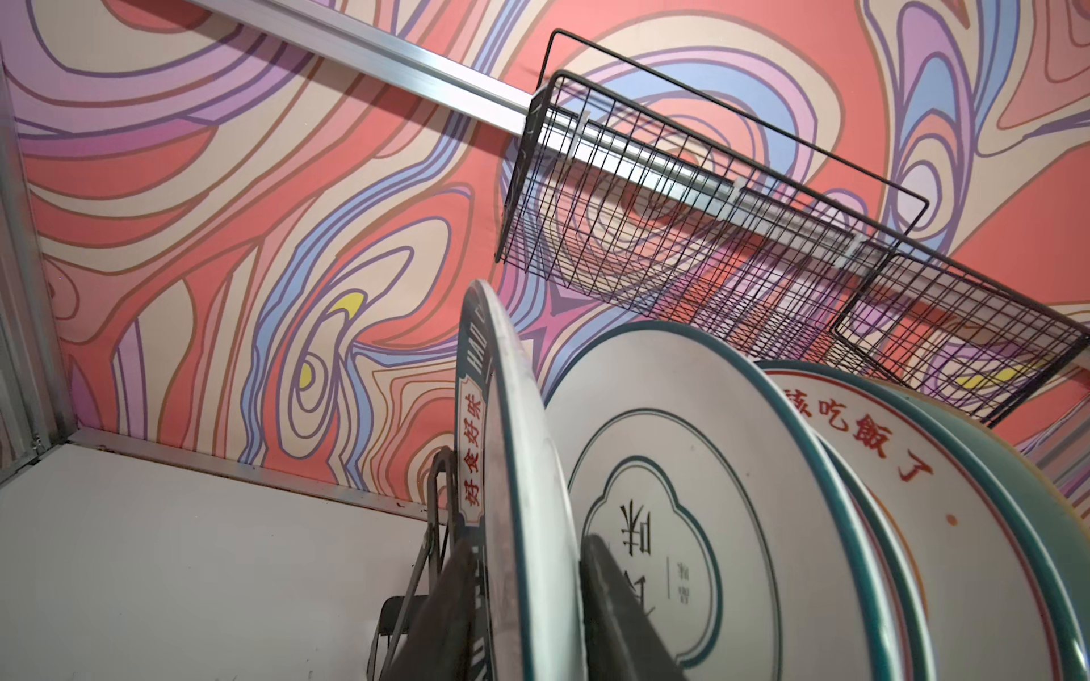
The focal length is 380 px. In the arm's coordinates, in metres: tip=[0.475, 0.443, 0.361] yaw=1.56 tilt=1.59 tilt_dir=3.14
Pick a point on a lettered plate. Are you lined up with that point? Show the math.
Lettered plate: at (940, 474)
Spot straight below the gripper: (518, 557)
Offset right in the image ≈ 0.165 m
Offset up in the image ≈ 0.049 m
Image right, in the arm's axes = (cos(yaw), sin(yaw)) = (cos(1.56), sin(1.56)) = (0.011, 1.000)
Image up, in the arm's axes = (-sin(yaw), cos(yaw)) = (-1.000, 0.011)
Move = offset right × image right + offset up × image up = 0.165 × (0.011, 1.000) + 0.049 × (-1.000, 0.011) = (-0.047, 0.166) m
New position = tip + move = (0.475, 0.443) + (-0.047, 0.166) = (0.428, 0.609) m
Length of the move = √((-0.047)² + 0.166²) = 0.173 m
Lined up (within 0.02 m)? 0.173 ≥ 0.02, so no
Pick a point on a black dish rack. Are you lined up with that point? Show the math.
Black dish rack: at (701, 239)
Spot straight below the gripper: (518, 557)
Offset right in the image ≈ 0.185 m
Offset up in the image ≈ 0.343 m
Image right, in the arm's axes = (cos(yaw), sin(yaw)) = (cos(1.56), sin(1.56)) = (0.011, 1.000)
Image up, in the arm's axes = (-sin(yaw), cos(yaw)) = (-1.000, 0.011)
Move = offset right × image right + offset up × image up = 0.185 × (0.011, 1.000) + 0.343 × (-1.000, 0.011) = (-0.341, 0.189) m
New position = tip + move = (0.475, 0.443) + (-0.341, 0.189) = (0.134, 0.632) m
Length of the move = √((-0.341)² + 0.189²) = 0.390 m
Lined up (within 0.02 m)? 0.390 ≥ 0.02, so no
